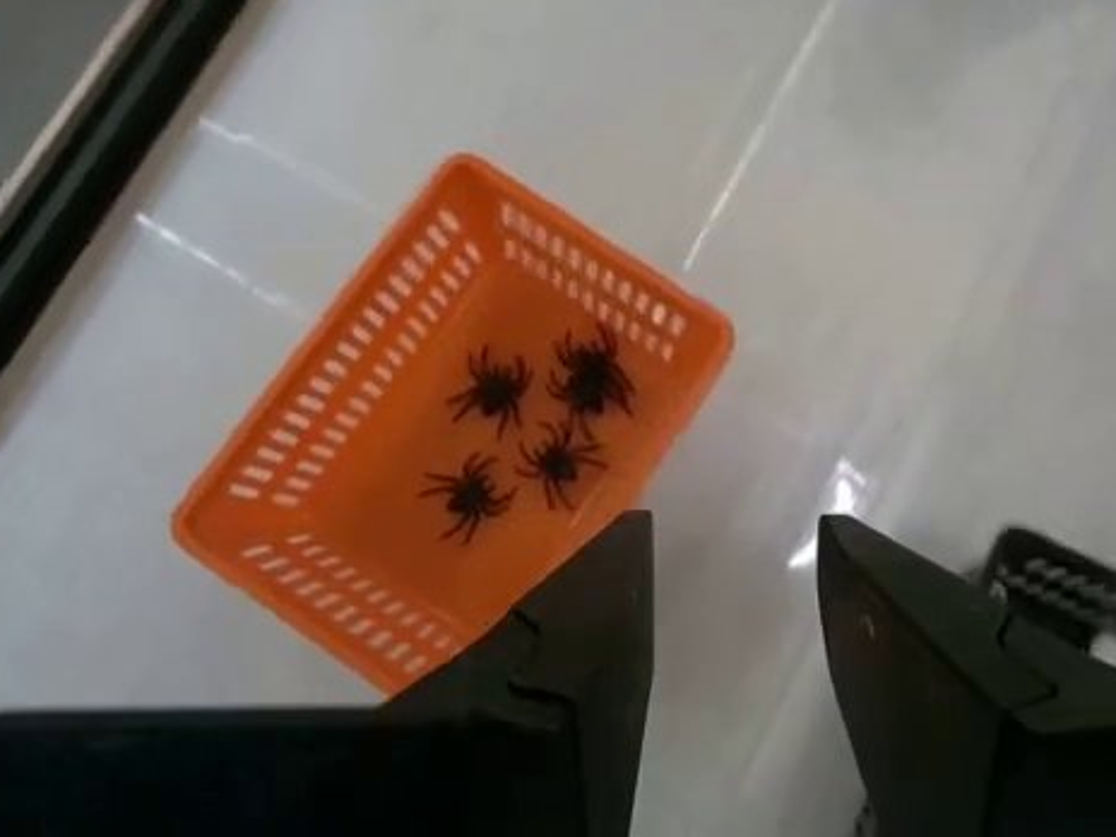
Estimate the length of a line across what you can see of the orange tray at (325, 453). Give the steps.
True span ≈ 15.2 cm
Edges: (306, 635), (607, 241)
Apparent span = √((607 - 306)² + (635 - 241)²) = 496 px
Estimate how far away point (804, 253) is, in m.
0.314
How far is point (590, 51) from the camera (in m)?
0.323
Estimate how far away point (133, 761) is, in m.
0.035
